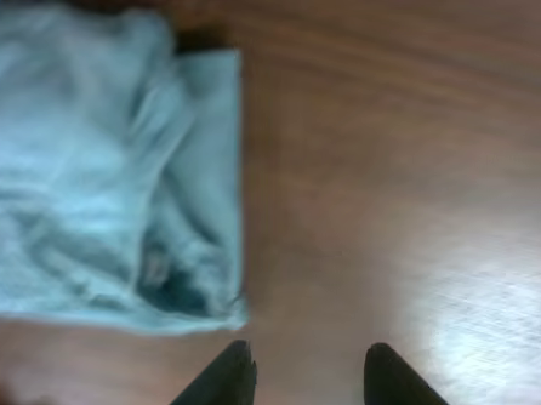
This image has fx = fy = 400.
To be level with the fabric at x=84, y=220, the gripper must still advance 4.9 inches.
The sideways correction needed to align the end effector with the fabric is 5.0 inches left.
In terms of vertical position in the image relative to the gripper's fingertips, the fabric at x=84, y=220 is further up.
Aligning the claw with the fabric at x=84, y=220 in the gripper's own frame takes 5.0 inches left and 0.8 inches down.
